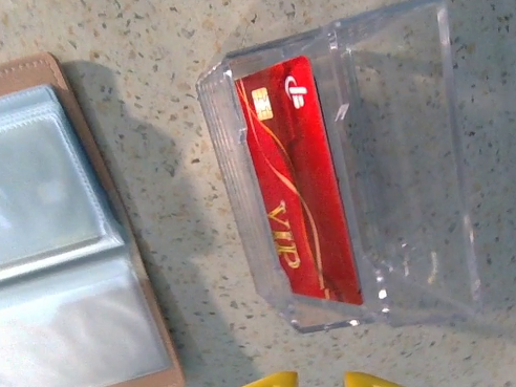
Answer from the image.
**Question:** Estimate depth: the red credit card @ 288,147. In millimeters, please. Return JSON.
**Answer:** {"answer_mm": 148}

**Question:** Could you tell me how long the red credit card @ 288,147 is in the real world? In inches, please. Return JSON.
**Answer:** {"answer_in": 3.5}

